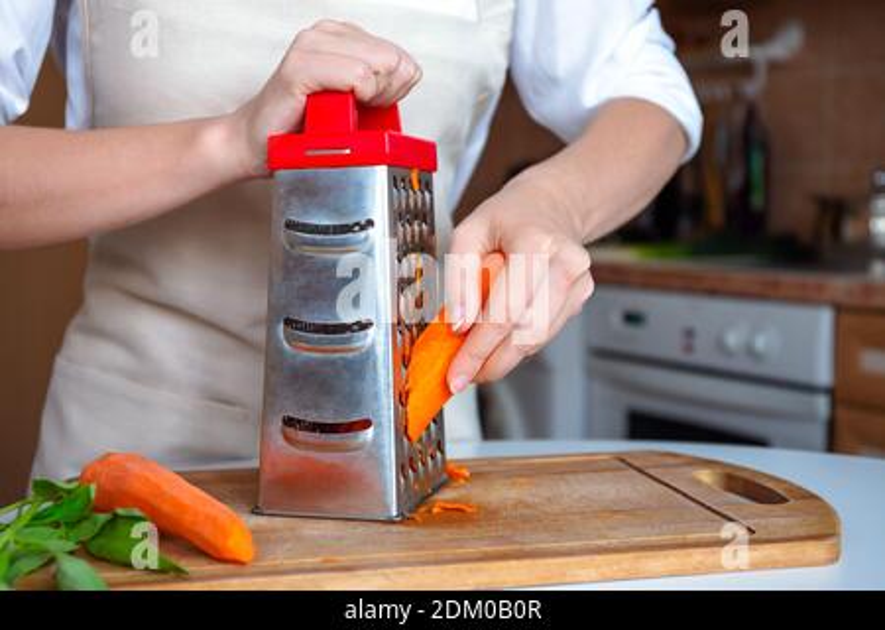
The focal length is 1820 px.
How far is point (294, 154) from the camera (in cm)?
194.6
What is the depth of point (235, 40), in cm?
241.4
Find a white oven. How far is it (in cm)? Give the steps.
Position in the image: (708, 369)
Opposite edges: (589, 357), (832, 380)
Apparent size = √((832 - 589)² + (380 - 357)²) = 244 px
Actual size ≈ 56.0 cm
Distance = focal length · actual size / apparent size = 1820 · 56.0 / 244 = 417.7 cm
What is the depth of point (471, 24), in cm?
251.3
